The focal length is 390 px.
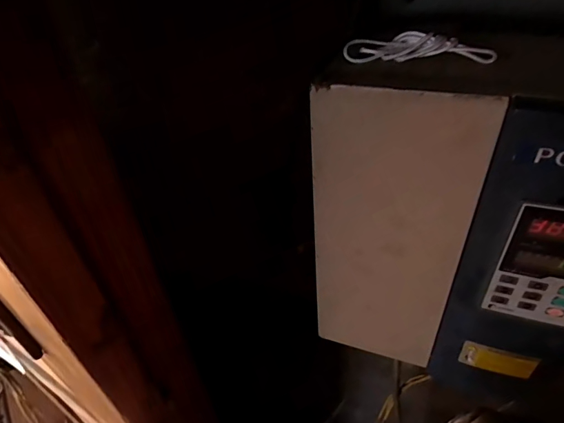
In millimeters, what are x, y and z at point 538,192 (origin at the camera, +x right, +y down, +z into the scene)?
(185, -14, 282)

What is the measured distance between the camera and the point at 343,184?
0.364m

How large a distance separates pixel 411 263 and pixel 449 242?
0.164 feet

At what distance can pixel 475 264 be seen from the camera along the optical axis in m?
0.352

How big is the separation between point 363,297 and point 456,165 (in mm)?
208

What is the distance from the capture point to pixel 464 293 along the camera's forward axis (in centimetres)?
38.0

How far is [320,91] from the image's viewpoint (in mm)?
314

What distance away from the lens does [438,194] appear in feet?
1.066

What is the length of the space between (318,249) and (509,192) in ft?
0.642

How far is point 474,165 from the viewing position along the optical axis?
302 millimetres

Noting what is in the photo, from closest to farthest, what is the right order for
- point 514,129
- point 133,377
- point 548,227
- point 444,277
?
point 514,129 → point 548,227 → point 133,377 → point 444,277

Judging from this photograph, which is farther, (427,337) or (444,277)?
(427,337)

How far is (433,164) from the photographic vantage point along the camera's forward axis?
1.021 ft

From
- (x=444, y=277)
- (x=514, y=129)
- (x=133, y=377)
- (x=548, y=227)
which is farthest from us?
(x=444, y=277)

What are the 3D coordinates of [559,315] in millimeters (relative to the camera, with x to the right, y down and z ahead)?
(242, 90, 342)

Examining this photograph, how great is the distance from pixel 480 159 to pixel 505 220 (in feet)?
0.179

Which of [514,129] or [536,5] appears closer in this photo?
[514,129]

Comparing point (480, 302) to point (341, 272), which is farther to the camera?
point (341, 272)

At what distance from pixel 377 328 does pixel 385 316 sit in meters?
0.028

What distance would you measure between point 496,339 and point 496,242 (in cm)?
13.2

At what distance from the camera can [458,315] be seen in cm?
40.5

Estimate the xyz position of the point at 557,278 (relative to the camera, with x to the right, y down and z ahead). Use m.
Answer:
(0.224, 0.055, 0.318)

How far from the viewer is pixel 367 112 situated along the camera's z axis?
1.018 feet
